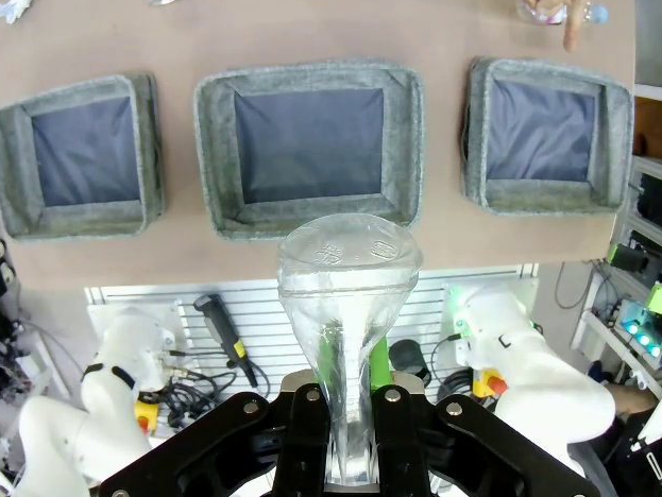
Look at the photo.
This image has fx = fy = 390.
In this image, which is closer: the spot at pixel column 108, row 341 or the spot at pixel column 552, row 485? -> the spot at pixel column 552, row 485
nearer the camera? the spot at pixel column 226, row 41 or the spot at pixel column 590, row 169 -> the spot at pixel column 226, row 41
So how far is the spot at pixel column 552, row 485 from the spot at pixel column 69, row 69? Answer in centimetres. Round it. -> 69 cm
